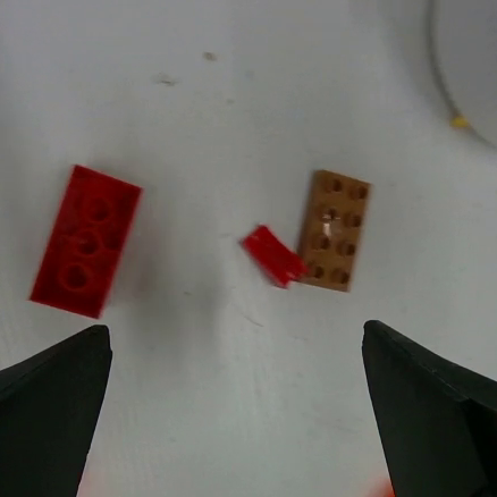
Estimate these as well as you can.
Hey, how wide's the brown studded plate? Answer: 32 mm
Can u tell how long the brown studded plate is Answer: 63 mm
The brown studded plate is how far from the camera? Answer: 249 mm
